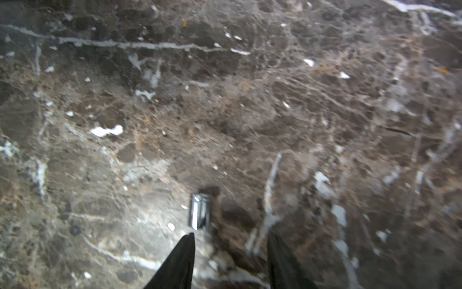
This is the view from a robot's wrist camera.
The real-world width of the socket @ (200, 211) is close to 1.4 centimeters.
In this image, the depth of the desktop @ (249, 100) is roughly 13.3 centimeters.
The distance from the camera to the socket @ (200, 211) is 10.7 centimeters.
